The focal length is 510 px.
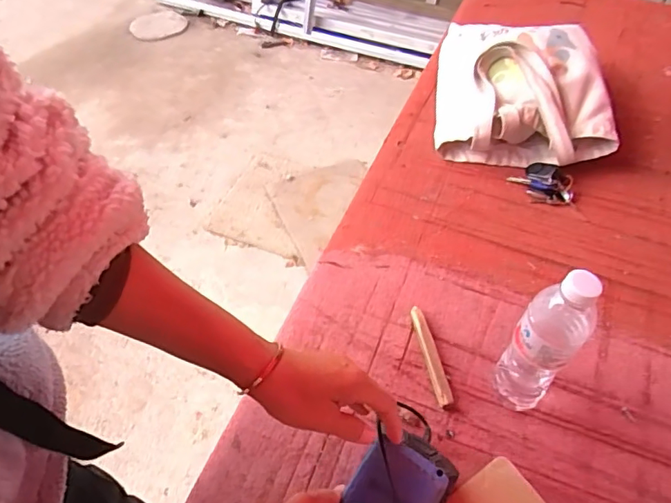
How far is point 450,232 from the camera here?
78.3 centimetres

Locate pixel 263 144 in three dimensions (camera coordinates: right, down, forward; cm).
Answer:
(-29.4, -43.7, 206.5)

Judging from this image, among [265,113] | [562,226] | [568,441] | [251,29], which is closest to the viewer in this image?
[568,441]

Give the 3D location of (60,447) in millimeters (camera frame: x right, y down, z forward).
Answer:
(-258, 184, 473)

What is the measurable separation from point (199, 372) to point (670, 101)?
124.9cm

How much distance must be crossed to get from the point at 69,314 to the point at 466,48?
84.7 cm

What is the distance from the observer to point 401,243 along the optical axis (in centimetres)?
77.4

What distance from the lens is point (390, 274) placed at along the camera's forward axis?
2.417 ft

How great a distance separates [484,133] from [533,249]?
0.203 m

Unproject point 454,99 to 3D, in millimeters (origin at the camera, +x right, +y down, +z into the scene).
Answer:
(216, -277, 918)

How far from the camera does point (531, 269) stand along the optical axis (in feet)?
2.409

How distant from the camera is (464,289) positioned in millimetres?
719

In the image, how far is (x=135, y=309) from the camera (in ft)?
1.218

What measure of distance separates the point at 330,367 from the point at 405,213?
0.438 metres

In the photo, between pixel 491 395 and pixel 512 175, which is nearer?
pixel 491 395

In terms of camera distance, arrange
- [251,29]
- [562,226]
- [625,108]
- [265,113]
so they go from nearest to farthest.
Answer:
1. [562,226]
2. [625,108]
3. [265,113]
4. [251,29]

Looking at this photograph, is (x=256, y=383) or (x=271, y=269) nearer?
(x=256, y=383)

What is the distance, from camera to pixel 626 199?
808 millimetres

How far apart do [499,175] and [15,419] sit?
0.740 meters

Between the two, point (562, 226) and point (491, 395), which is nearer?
point (491, 395)

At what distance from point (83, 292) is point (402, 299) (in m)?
0.454

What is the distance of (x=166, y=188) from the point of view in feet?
6.414

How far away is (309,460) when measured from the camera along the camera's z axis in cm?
58.1
